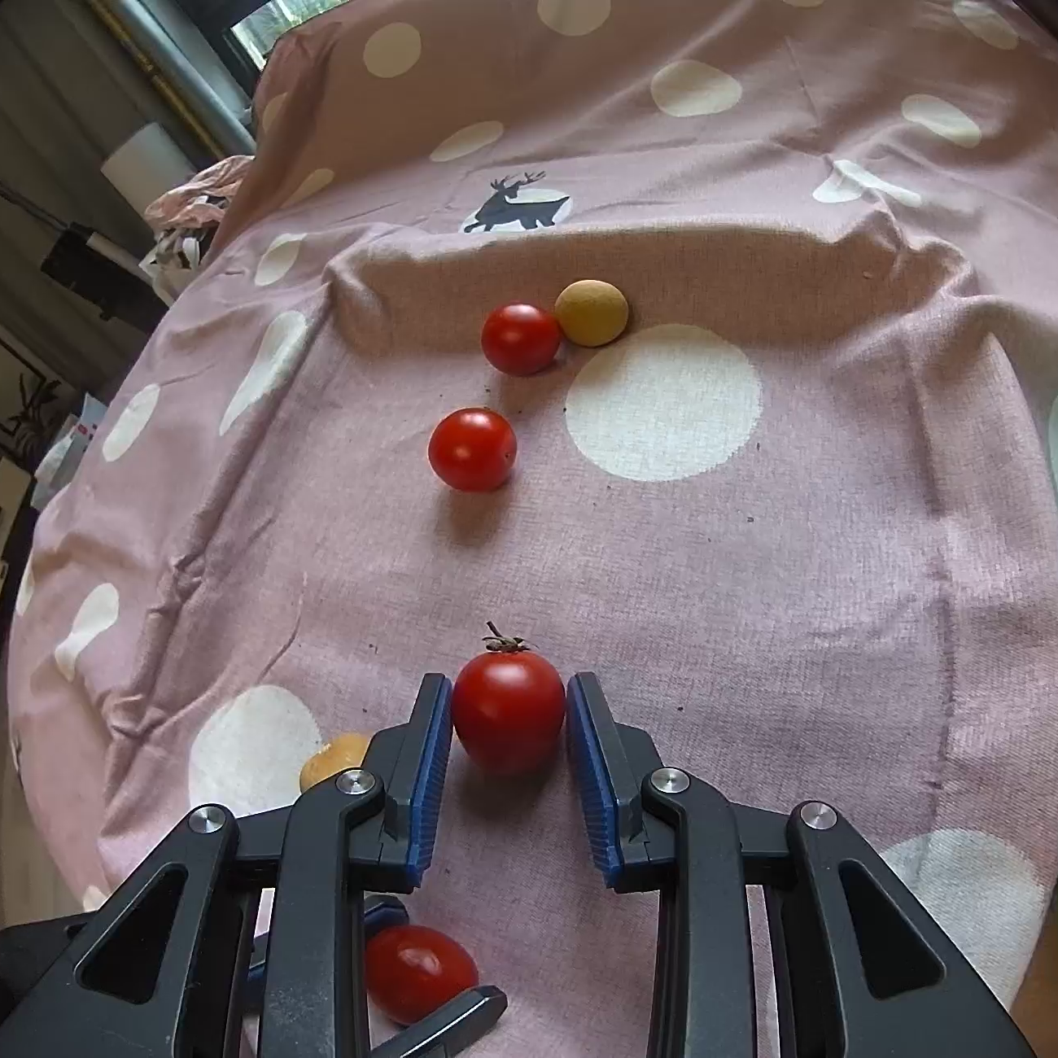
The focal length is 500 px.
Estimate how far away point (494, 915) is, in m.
0.10
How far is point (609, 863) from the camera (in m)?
0.07
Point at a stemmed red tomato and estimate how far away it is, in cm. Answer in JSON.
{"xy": [509, 721], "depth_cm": 10.8}
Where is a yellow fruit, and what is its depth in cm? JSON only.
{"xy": [592, 314], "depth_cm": 16.1}
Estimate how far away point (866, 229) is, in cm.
11.5
